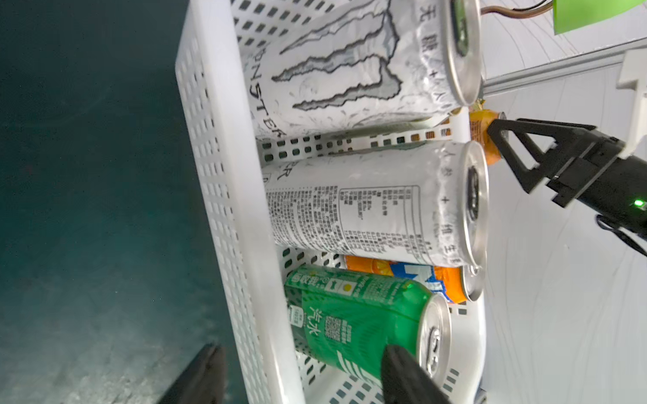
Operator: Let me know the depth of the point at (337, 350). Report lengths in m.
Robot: 0.184 metres.
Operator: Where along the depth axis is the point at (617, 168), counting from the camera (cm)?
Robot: Somewhere near 28.2 centimetres.
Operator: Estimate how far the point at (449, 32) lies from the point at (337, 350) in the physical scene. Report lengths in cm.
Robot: Just about 16.8 centimetres.
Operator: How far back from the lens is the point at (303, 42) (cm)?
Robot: 13.5 centimetres.
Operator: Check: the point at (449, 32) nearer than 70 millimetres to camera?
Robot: no
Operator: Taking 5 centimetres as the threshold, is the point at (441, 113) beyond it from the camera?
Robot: yes
